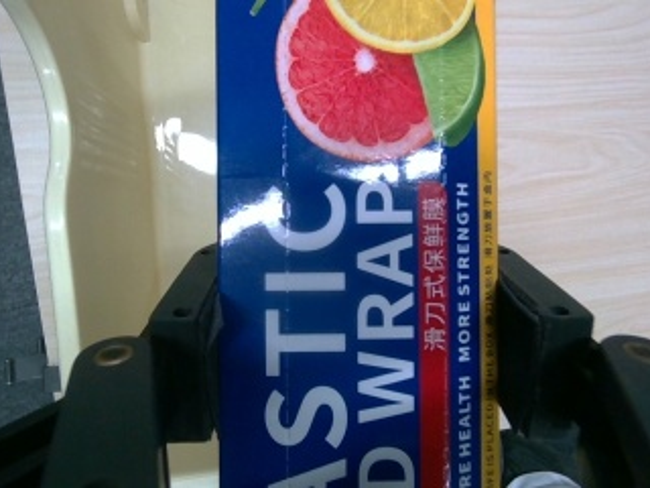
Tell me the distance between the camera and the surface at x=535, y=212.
Maybe 40.7 cm.
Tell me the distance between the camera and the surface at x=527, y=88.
Maybe 39.7 cm.
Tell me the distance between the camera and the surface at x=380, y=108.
Maybe 8.3 cm.
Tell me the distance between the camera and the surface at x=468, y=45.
Maybe 8.4 cm.
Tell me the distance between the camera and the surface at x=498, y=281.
Maybe 8.6 cm.
